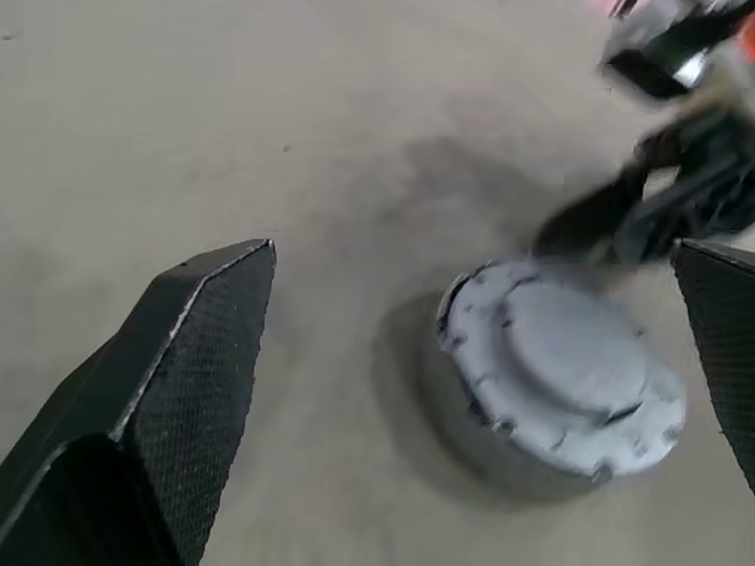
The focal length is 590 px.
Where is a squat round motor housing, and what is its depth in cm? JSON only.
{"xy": [550, 395], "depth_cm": 18.6}
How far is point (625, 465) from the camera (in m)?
0.181
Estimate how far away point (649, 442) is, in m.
0.189
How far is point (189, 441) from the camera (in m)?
0.068
